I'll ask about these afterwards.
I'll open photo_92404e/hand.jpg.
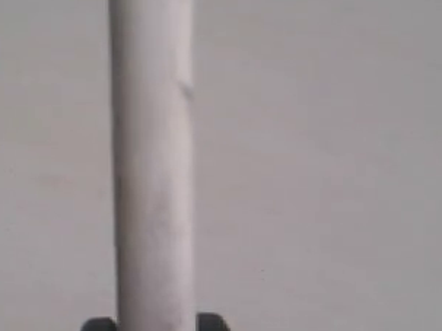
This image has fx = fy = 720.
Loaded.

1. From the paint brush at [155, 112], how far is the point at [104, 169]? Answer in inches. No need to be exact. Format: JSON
{"value_in": 8}
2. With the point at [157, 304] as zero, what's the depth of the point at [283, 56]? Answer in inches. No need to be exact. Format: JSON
{"value_in": 10}
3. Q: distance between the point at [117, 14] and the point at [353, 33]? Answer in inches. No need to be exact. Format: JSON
{"value_in": 11}
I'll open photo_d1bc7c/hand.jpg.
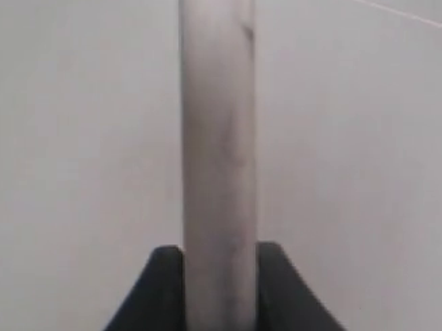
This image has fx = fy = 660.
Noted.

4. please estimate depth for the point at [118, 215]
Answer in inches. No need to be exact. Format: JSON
{"value_in": 13}
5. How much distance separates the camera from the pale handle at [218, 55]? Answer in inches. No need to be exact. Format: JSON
{"value_in": 3}
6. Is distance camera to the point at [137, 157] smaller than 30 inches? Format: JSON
{"value": true}
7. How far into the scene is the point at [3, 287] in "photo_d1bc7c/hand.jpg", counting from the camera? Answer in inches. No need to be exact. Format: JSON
{"value_in": 11}
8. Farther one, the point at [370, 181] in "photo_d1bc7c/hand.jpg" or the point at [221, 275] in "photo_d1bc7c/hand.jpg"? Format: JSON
{"value": "point at [370, 181] in \"photo_d1bc7c/hand.jpg\""}
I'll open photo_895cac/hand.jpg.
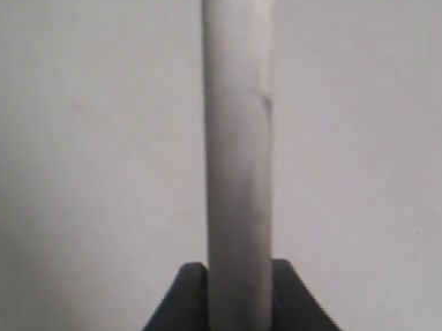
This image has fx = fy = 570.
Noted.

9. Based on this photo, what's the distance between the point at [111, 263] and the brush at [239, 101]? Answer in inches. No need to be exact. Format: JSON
{"value_in": 7}
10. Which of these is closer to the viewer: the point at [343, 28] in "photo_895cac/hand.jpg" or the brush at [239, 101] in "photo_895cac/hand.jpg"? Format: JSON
{"value": "brush at [239, 101] in \"photo_895cac/hand.jpg\""}
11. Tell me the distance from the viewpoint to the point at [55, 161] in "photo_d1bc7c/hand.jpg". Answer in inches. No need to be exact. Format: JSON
{"value_in": 13}
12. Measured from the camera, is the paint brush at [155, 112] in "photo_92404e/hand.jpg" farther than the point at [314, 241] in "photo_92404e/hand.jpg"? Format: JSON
{"value": false}
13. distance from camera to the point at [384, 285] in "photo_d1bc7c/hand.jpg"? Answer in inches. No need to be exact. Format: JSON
{"value_in": 13}
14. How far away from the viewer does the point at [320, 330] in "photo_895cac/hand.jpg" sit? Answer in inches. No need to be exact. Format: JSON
{"value_in": 4}
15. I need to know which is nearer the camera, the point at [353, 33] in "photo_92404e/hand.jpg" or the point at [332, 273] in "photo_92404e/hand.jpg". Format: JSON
{"value": "point at [332, 273] in \"photo_92404e/hand.jpg\""}
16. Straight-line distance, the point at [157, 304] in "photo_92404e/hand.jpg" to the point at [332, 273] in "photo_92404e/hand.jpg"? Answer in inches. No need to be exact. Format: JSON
{"value_in": 7}
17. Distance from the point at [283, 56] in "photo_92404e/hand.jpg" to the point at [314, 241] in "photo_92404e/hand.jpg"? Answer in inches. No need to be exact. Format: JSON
{"value_in": 4}
